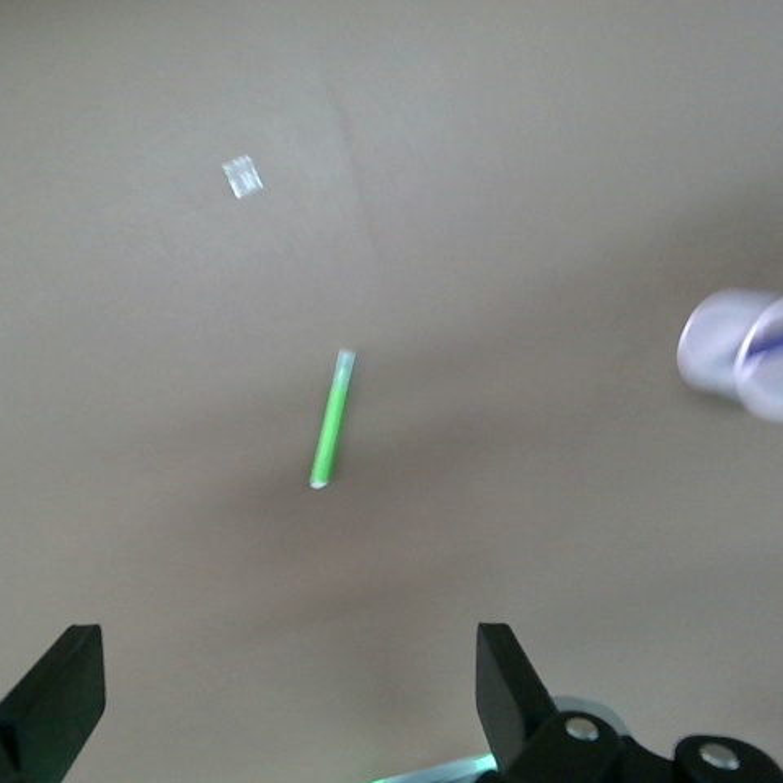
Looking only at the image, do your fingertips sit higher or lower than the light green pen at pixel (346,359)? lower
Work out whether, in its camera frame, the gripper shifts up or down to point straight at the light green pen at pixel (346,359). up
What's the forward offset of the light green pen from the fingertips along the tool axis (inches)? 16.6 in
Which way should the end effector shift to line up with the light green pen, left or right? right
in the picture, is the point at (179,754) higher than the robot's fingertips no
